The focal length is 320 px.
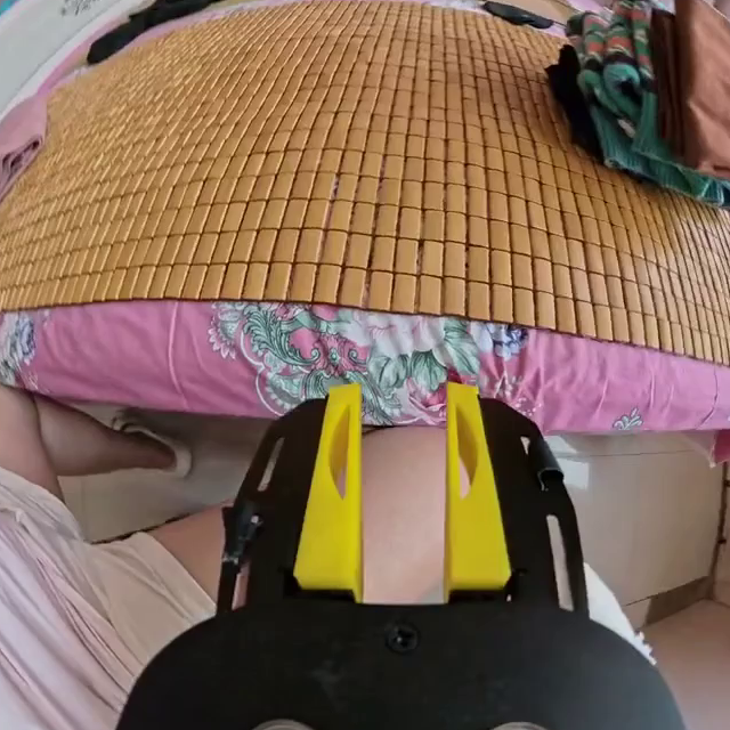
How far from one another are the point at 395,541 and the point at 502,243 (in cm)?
27.6

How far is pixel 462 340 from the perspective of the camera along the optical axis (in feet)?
0.86

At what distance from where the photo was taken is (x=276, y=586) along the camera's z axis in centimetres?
5.6

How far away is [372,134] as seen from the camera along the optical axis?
311mm

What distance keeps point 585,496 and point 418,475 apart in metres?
0.73

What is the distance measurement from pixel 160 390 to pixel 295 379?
0.15 metres

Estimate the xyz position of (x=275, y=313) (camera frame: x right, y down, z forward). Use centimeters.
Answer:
(-7.9, -4.6, 27.5)

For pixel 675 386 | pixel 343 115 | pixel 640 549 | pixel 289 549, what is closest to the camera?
pixel 289 549

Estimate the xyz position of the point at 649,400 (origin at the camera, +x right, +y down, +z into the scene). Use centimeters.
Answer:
(29.2, 3.2, 24.5)

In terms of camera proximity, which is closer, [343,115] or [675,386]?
[675,386]

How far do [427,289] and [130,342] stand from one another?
0.29 meters

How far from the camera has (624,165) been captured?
0.27 m

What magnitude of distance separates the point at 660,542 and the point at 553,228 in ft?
3.45

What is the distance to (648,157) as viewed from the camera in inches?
9.86

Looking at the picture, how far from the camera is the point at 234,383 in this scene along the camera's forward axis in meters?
0.28

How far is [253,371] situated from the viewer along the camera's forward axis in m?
0.27

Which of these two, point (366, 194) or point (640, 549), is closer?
point (366, 194)

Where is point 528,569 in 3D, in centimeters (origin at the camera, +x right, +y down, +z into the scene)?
(3.3, 4.3, 5.2)

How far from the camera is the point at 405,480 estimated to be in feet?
0.78

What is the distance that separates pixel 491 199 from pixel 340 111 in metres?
0.21

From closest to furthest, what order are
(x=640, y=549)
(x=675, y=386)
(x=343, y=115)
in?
(x=675, y=386) < (x=343, y=115) < (x=640, y=549)

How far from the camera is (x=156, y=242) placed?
296mm
